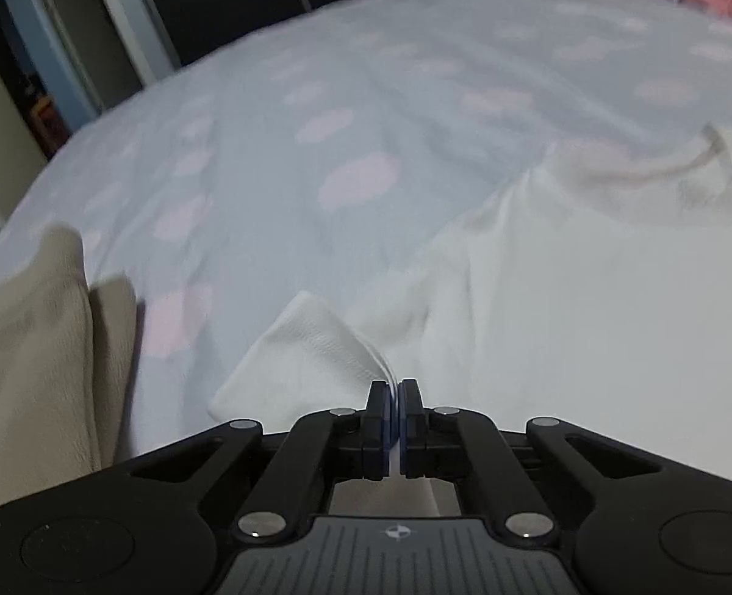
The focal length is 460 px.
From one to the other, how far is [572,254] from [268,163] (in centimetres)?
32.1

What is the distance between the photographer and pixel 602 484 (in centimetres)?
6.6

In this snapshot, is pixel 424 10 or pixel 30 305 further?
pixel 424 10

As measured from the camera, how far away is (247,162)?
46.3 cm

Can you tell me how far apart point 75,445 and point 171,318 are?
142mm

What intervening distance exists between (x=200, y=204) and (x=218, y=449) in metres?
0.38

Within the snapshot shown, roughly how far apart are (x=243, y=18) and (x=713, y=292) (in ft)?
6.83

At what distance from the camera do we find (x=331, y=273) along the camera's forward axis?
0.29 meters

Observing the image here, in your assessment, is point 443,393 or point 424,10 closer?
point 443,393

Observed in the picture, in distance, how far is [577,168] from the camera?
277 millimetres

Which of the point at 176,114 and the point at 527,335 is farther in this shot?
the point at 176,114

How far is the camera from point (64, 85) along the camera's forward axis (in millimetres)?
2107

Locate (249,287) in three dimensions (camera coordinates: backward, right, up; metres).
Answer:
(-0.307, -0.080, 0.006)

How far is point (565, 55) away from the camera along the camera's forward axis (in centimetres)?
46.3

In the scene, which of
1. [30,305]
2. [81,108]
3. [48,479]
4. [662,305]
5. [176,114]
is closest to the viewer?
[48,479]

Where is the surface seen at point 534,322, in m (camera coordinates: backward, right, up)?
(-0.216, 0.083, -0.013)

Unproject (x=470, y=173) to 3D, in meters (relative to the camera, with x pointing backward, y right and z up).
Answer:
(-0.331, 0.078, 0.094)

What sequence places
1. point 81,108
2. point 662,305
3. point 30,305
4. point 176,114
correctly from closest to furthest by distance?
point 662,305
point 30,305
point 176,114
point 81,108

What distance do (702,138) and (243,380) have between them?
377mm

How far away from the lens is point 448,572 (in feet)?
0.17

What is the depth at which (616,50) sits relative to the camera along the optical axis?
0.45 meters

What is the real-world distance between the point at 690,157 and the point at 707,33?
1.375 ft

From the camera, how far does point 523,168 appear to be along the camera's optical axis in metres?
0.32
